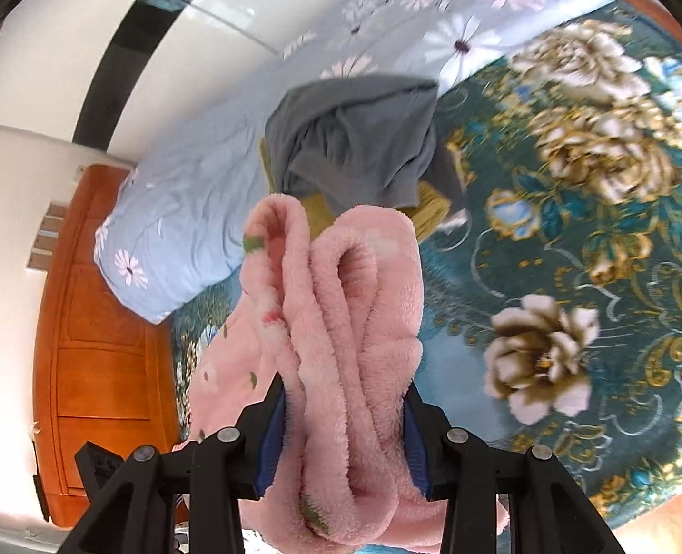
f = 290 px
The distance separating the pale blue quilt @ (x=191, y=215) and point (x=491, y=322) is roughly 82.4 centimeters.
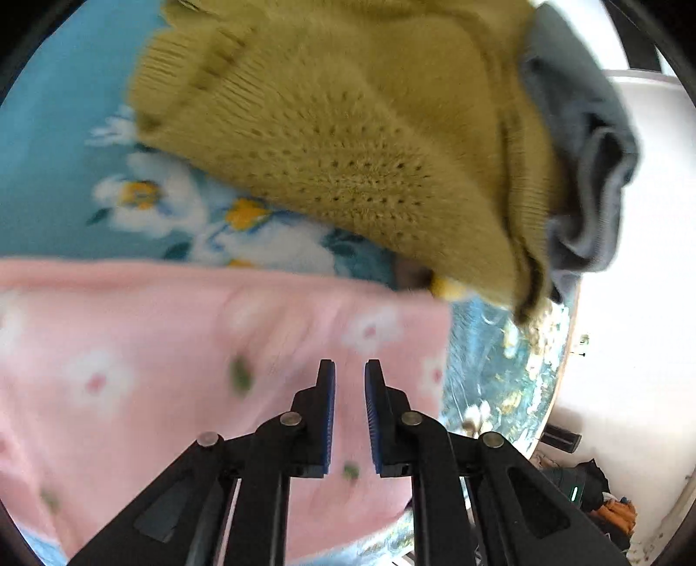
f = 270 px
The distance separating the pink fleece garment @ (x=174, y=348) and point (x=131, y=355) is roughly 2.4 centimeters.
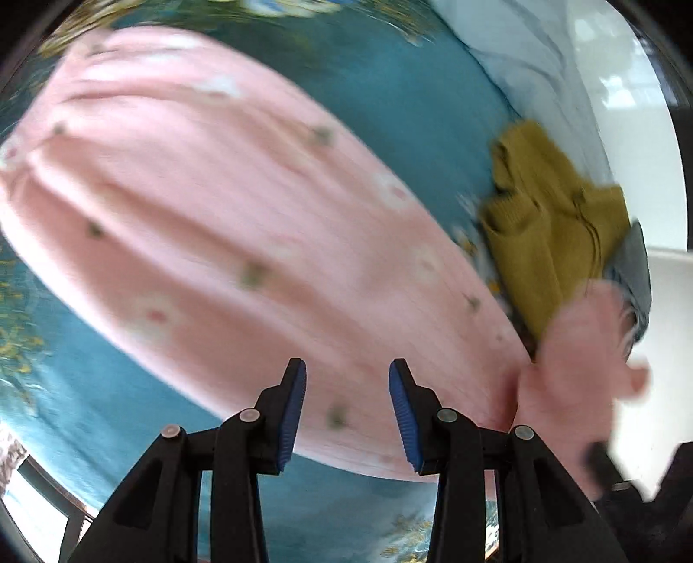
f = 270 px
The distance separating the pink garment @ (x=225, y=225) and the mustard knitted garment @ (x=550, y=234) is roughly 36.3 centimeters.
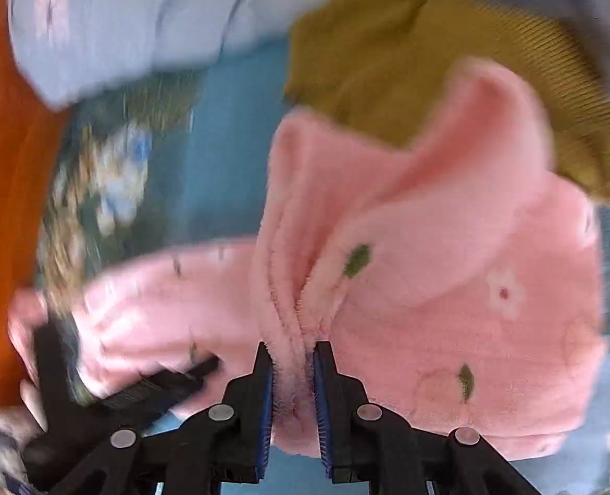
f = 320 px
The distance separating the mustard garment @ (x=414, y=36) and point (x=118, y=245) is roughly 48.6 centimeters.
